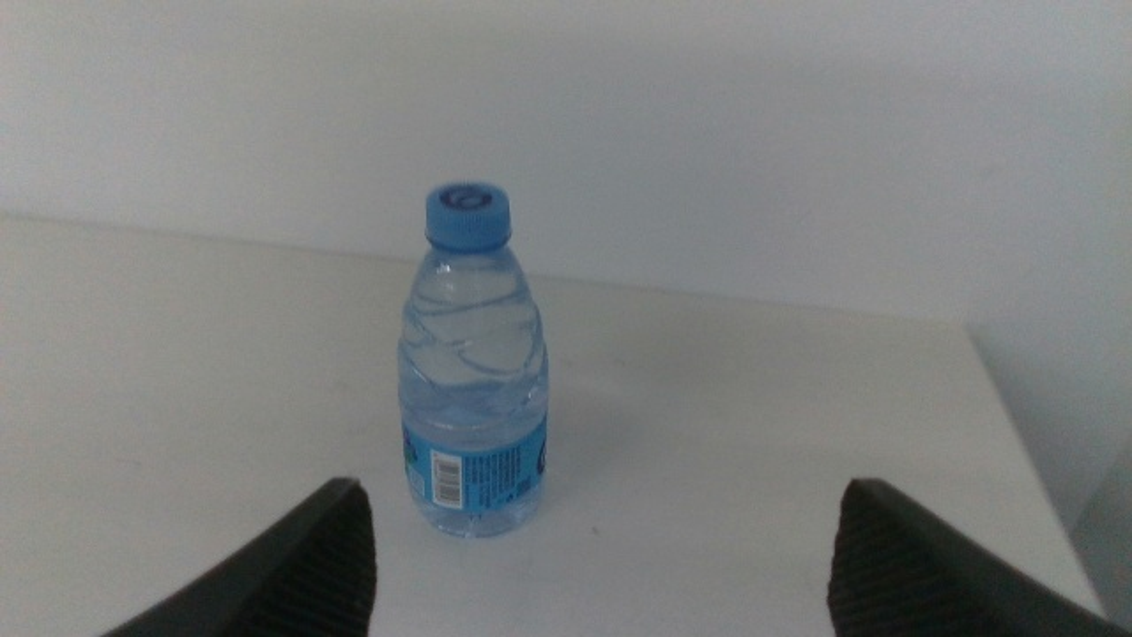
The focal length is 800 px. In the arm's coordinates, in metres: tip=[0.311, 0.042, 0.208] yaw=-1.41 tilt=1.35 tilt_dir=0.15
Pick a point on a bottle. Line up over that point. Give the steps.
Bottle: pixel (473, 393)
Going straight down, the gripper lands: below the image
Offset right in the image ~ -0.039 m
Offset up in the image ~ 0.168 m
Image right, in the arm's axes = (cos(yaw), sin(yaw)) = (cos(-1.41), sin(-1.41)) = (0.160, -0.987)
Image up, in the arm's axes = (-sin(yaw), cos(yaw)) = (0.987, 0.160)
Move = offset right * image right + offset up * image up = -0.039 * (0.160, -0.987) + 0.168 * (0.987, 0.160) = (0.160, 0.065) m
Goal = tip + move = (0.311, 0.042) + (0.160, 0.065) = (0.471, 0.107) m
Distance to move = sqrt(0.160**2 + 0.065**2) = 0.173 m
Lined up before moving (within 0.02 m)? 0.173 >= 0.02, so no
